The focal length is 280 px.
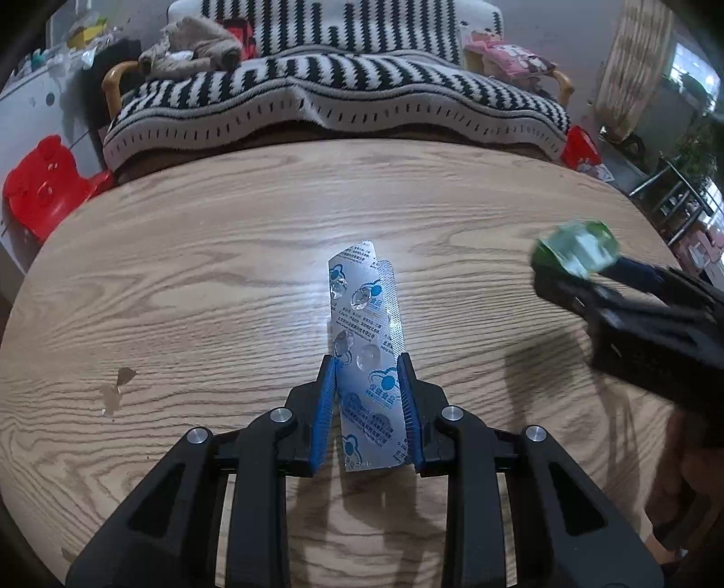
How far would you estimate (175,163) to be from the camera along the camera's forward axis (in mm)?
604

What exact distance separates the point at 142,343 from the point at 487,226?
30.3 centimetres

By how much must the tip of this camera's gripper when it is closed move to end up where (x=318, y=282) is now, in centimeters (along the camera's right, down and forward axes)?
(-3.0, -4.2, 5.7)

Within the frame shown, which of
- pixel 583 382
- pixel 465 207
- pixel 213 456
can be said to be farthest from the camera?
pixel 465 207

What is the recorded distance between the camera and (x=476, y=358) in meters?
0.164

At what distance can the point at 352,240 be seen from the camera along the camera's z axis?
0.214 metres

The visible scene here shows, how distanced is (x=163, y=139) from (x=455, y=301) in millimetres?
829

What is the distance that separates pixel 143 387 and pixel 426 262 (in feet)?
0.725

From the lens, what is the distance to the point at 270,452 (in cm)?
6.0

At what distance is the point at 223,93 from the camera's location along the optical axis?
0.514m

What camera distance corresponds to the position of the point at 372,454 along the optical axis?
0.313ft

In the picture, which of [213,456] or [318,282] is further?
[318,282]

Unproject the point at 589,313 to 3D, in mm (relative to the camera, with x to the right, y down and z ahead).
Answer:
(95, 8, 89)

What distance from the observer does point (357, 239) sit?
0.704ft

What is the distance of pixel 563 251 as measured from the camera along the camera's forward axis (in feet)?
0.408

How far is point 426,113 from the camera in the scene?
665mm

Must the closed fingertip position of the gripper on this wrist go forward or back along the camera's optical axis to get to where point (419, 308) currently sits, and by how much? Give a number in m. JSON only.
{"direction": "forward", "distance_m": 0.052}

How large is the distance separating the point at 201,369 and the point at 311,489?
3.71 inches

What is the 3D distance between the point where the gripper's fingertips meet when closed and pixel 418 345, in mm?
50

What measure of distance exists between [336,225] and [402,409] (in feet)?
0.538

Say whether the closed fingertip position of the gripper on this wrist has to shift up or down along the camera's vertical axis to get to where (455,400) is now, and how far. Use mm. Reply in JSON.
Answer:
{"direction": "down", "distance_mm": 28}

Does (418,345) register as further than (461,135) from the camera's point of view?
No

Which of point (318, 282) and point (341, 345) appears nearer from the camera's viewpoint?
point (341, 345)

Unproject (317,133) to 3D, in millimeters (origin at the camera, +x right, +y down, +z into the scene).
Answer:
(-124, -428, 650)

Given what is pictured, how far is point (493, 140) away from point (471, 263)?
2.630 feet

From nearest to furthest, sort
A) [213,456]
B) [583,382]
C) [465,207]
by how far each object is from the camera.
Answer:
1. [213,456]
2. [583,382]
3. [465,207]

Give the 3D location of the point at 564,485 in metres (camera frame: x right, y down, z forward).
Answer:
(0.050, 0.048, 0.043)
